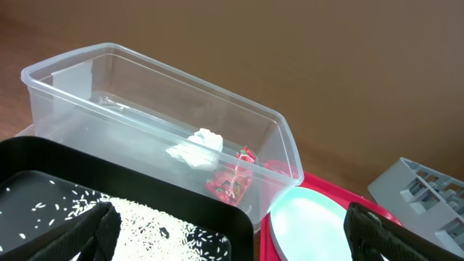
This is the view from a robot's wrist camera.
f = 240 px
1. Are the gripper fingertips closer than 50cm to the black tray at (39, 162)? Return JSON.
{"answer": true}
